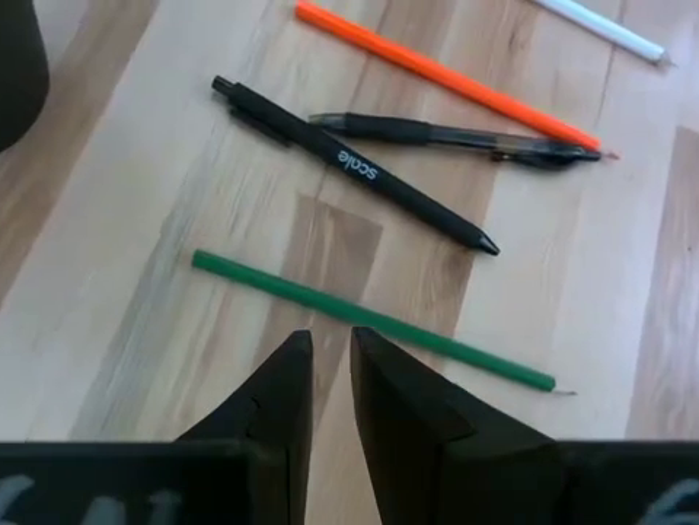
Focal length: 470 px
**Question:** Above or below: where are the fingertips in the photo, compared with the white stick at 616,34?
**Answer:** below

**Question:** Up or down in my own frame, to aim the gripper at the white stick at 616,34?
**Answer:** up

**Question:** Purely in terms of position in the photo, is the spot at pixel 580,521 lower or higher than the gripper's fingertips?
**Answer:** lower

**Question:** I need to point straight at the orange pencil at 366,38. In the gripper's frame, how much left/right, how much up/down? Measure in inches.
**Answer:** 1.1 in to the right, then 3.2 in up

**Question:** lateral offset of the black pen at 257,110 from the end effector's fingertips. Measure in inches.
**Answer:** 0.9 in to the left

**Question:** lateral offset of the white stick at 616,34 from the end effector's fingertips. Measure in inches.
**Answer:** 6.5 in to the right

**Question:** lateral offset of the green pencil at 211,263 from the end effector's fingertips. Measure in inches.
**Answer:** 1.6 in to the left

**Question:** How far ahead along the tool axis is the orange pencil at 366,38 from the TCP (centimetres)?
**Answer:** 15.1 cm

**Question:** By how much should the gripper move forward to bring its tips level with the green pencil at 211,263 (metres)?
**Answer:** 0.086 m

